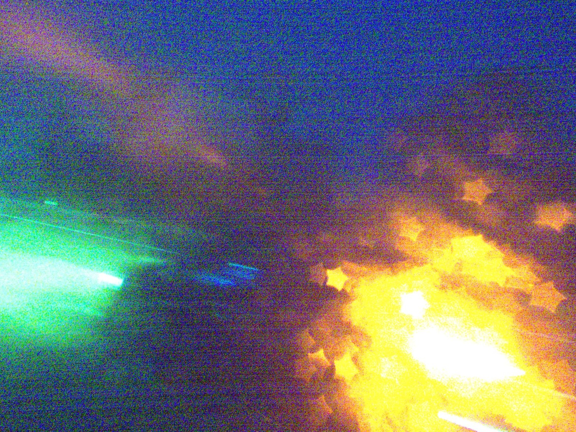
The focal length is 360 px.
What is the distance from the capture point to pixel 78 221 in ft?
72.9

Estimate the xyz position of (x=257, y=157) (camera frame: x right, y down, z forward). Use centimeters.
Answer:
(-304, -554, 3537)

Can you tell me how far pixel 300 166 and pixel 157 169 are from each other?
19397 millimetres

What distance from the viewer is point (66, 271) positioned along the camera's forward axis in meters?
7.28

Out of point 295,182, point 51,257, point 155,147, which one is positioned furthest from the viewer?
point 155,147

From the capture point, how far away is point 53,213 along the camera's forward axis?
24.3 meters

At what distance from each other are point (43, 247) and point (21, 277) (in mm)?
4285

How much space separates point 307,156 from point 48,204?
65.1 ft

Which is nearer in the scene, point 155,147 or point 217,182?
point 217,182

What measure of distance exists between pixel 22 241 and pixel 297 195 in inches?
863

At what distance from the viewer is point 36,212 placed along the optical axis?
24587 millimetres

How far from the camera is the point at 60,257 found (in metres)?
8.83

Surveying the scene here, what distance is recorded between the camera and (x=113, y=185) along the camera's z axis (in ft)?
171

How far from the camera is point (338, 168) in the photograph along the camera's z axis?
1288 inches

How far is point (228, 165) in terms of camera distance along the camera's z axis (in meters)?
39.6

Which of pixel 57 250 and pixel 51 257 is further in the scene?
pixel 57 250

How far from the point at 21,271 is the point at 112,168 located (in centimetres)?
5019

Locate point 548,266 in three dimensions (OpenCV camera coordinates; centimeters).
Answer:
(164, 31, 225)

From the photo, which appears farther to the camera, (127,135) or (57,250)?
(127,135)

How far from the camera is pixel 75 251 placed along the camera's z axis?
408 inches

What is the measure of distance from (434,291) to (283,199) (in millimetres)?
32769

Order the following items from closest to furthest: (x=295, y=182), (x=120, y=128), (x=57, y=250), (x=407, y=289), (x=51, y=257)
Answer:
(x=407, y=289) < (x=51, y=257) < (x=57, y=250) < (x=295, y=182) < (x=120, y=128)

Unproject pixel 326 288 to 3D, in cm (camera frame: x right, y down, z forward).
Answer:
(39, 71, 360)
